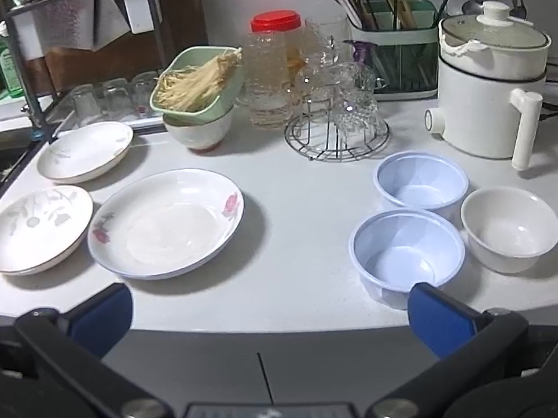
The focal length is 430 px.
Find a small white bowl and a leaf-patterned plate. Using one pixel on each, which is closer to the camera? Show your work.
Small white bowl: pixel (201, 138), depth ≈ 65.9 cm
Leaf-patterned plate: pixel (40, 229), depth ≈ 57.3 cm
Depths: 57.3 < 65.9
Closer: leaf-patterned plate
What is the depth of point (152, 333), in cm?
42.1
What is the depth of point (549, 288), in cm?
38.5
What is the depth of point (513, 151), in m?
0.571
